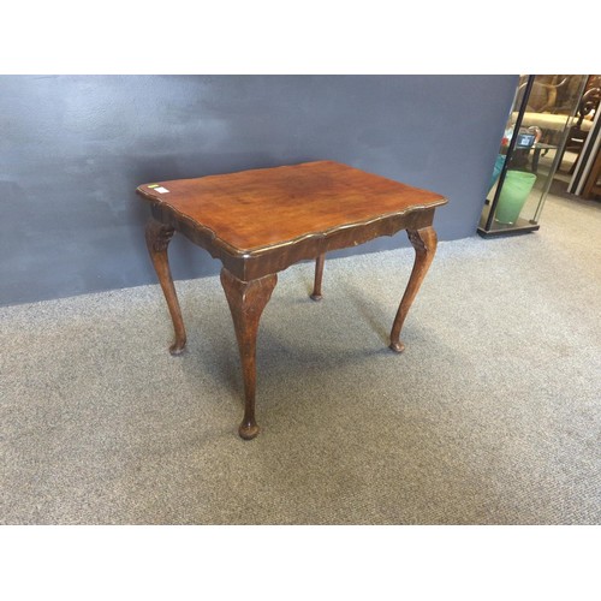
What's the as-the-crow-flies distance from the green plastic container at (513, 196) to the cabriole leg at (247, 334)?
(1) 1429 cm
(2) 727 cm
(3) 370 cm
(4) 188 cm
(4)
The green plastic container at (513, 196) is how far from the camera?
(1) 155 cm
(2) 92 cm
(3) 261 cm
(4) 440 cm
(3)
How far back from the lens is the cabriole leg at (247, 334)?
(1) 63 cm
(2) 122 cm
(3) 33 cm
(2)
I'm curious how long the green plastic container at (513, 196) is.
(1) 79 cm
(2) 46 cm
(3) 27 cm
(3)
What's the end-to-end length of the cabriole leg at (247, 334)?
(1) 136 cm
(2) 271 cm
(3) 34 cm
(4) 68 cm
(3)
